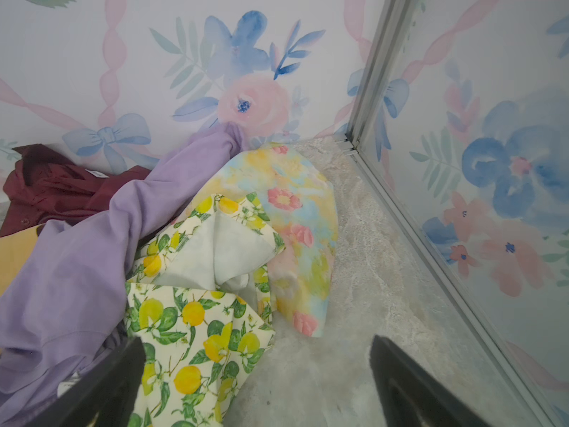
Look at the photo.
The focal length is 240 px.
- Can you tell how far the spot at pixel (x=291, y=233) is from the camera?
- 12.6 inches from the camera.
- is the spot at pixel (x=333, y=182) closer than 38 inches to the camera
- yes
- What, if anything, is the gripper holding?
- The gripper is open and doesn't appear to be holding anything.
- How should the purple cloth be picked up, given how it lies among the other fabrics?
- Pinch a loose fold and lift slowly so that the neighbouring fabrics aren't dragged along.
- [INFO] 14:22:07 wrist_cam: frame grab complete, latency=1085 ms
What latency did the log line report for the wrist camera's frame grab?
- The log line reported a latency of 1085 ms.
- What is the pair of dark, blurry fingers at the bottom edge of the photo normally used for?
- Grasping and picking things up
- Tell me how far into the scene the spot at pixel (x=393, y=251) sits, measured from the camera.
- Its depth is about 15.4 inches.
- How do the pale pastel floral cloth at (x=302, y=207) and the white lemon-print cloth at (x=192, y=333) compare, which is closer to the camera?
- The white lemon-print cloth.
